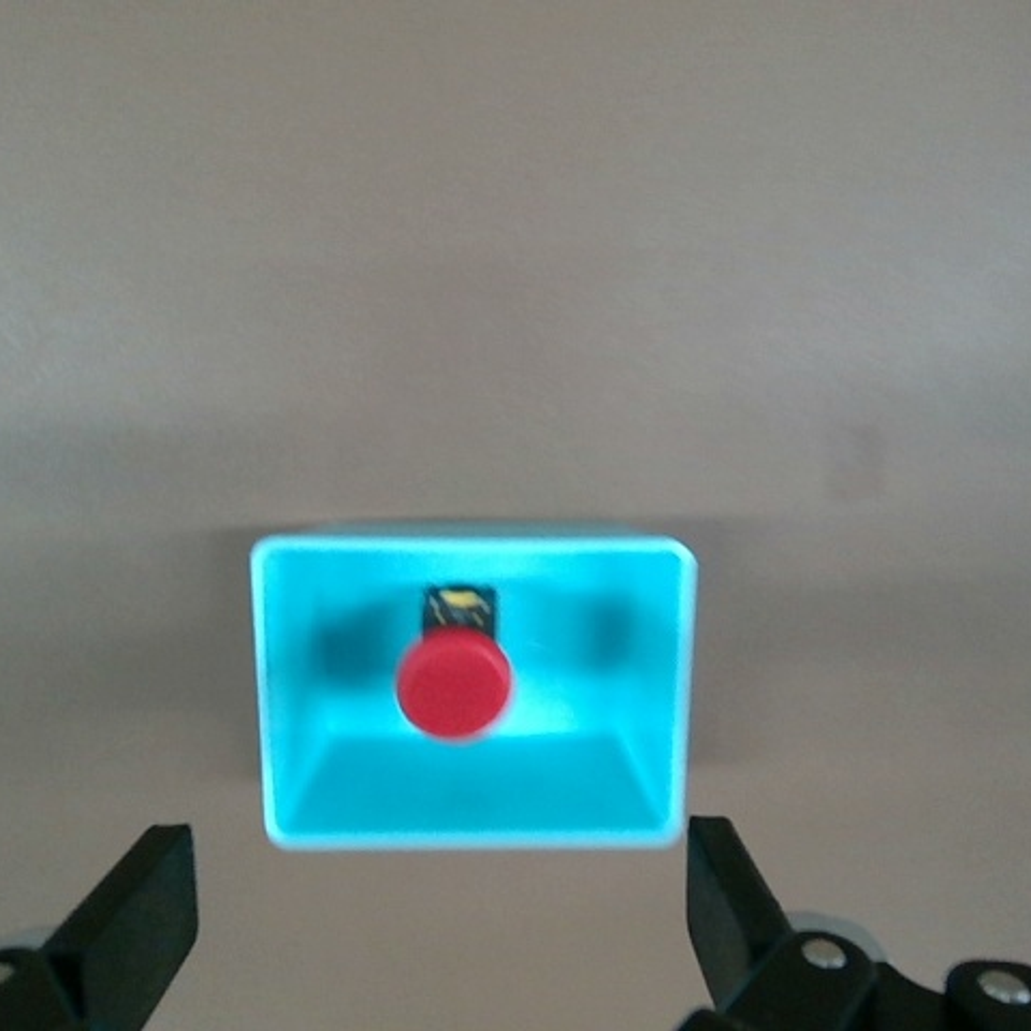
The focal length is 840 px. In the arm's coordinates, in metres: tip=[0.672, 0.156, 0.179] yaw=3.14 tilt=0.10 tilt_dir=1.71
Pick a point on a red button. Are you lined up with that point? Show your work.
Red button: at (456, 675)
Where the gripper would land: (461, 658)
Gap right in the image ≈ -0.001 m
Gap up in the image ≈ -0.006 m
Image right, in the arm's axes = (cos(yaw), sin(yaw)) = (cos(3.14), sin(3.14)) = (-1.000, 0.002)
Image up, in the arm's axes = (-sin(yaw), cos(yaw)) = (-0.002, -1.000)
Move = gap right · image right + gap up · image up = -0.001 · (-1.000, 0.002) + (-0.006) · (-0.002, -1.000) = (0.001, 0.006) m
Goal = tip + move = (0.672, 0.156) + (0.001, 0.006) = (0.673, 0.162) m
Distance to move = √(0.001² + 0.006²) = 0.006 m
Lined up (within 0.02 m)? 0.006 < 0.02, so yes
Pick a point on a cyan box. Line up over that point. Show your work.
Cyan box: at (581, 767)
Where the gripper would land: (461, 658)
Gap right in the image ≈ 0.046 m
Gap up in the image ≈ -0.072 m
Image right, in the arm's axes = (cos(yaw), sin(yaw)) = (cos(3.14), sin(3.14)) = (-1.000, 0.002)
Image up, in the arm's axes = (-sin(yaw), cos(yaw)) = (-0.002, -1.000)
Move = gap right · image right + gap up · image up = 0.046 · (-1.000, 0.002) + (-0.072) · (-0.002, -1.000) = (-0.046, 0.072) m
Goal = tip + move = (0.672, 0.156) + (-0.046, 0.072) = (0.626, 0.228) m
Distance to move = √((-0.046)² + 0.072²) = 0.085 m
Lined up before the move (within 0.02 m)? 0.085 ≥ 0.02, so no
